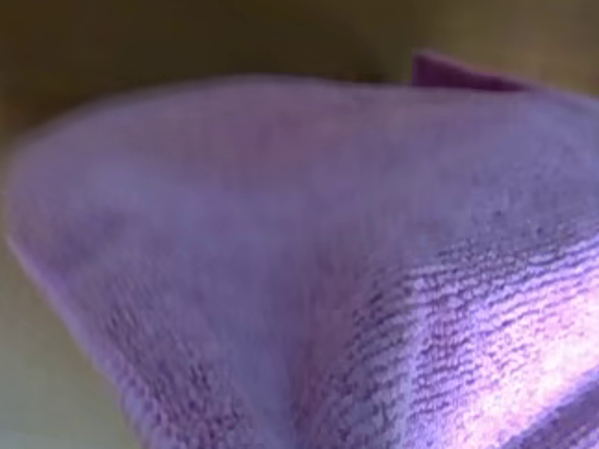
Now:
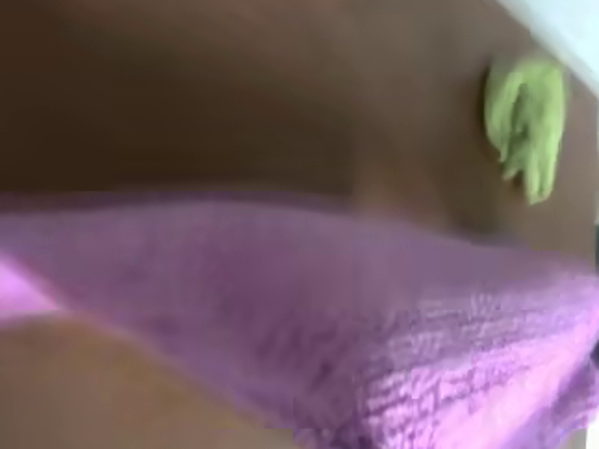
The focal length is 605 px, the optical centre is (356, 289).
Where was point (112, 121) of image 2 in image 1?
out of view
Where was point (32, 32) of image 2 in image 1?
out of view
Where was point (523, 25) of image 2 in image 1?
out of view
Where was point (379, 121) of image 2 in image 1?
out of view
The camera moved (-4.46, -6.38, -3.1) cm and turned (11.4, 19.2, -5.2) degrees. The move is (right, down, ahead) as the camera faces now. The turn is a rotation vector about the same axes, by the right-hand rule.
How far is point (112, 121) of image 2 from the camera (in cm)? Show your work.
Match in image 1: out of view, so can't triangulate
Depth: about 30.0 cm
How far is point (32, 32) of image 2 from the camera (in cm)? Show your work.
Match in image 1: out of view, so can't triangulate
Depth: about 26.7 cm
